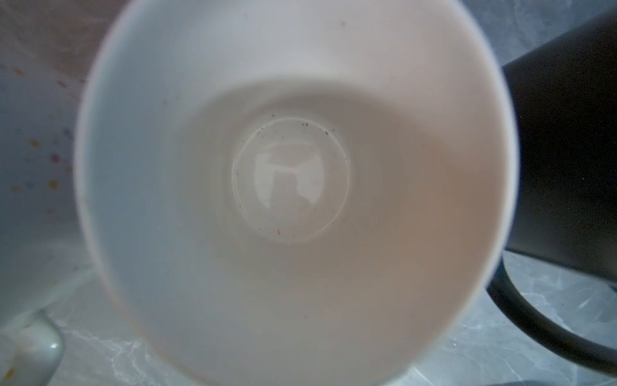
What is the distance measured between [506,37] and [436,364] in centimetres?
22.0

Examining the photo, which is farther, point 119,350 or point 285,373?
point 119,350

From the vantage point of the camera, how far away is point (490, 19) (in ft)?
0.485

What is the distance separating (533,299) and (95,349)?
301 mm

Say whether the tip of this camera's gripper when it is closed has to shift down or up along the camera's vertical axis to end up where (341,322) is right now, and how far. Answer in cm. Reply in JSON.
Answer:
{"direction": "up", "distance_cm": 1.7}

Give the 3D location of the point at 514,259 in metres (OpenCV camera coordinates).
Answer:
(0.154, 0.048, 0.156)

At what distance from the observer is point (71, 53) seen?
0.128m

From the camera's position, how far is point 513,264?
0.156 metres

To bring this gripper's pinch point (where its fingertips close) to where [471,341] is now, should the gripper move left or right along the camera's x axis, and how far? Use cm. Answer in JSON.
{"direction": "right", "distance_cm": 12.4}

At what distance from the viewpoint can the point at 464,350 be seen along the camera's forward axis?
15.6cm

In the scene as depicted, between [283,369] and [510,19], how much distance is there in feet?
0.761

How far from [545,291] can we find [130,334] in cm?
28.9

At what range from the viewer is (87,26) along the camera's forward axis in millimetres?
129

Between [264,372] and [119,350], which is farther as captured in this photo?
[119,350]

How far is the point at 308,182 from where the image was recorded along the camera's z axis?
12.4 cm

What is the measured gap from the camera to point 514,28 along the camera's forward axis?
15.0cm

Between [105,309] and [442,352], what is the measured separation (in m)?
0.228

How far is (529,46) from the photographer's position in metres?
0.151

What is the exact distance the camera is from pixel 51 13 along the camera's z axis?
4.99 inches

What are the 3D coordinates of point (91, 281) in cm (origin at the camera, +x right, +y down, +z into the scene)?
(-13.0, 5.4, 13.4)

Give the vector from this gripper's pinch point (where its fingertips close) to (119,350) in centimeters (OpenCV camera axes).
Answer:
(-11.4, 4.5, 4.3)

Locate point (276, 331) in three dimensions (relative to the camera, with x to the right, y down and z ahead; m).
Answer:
(-0.006, 0.035, 0.057)

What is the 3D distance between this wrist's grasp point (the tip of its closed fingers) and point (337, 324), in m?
0.040

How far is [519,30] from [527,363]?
0.224m
